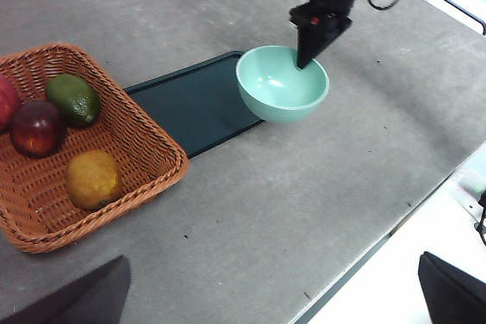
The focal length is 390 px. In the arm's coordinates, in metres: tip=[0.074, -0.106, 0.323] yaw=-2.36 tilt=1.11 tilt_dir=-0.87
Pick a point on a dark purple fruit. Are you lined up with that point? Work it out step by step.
Dark purple fruit: pixel (37, 129)
Where the gripper would land, going straight down: below the image
Error right in the image: about -0.242 m
Error up in the image: about 0.281 m
Image right, in the arm's axes = (cos(yaw), sin(yaw)) = (cos(-2.36), sin(-2.36)) = (-0.710, -0.704)
Image up, in the arm's axes = (-sin(yaw), cos(yaw)) = (0.704, -0.710)
Move = error right * image right + error up * image up = -0.242 * (-0.710, -0.704) + 0.281 * (0.704, -0.710) = (0.370, -0.029) m
New position = tip + move = (0.074, -0.106) + (0.370, -0.029) = (0.444, -0.135) m
Distance to move = sqrt(0.370^2 + (-0.029)^2) = 0.371 m
Lined up (within 0.02 m)? 0.371 >= 0.02, so no
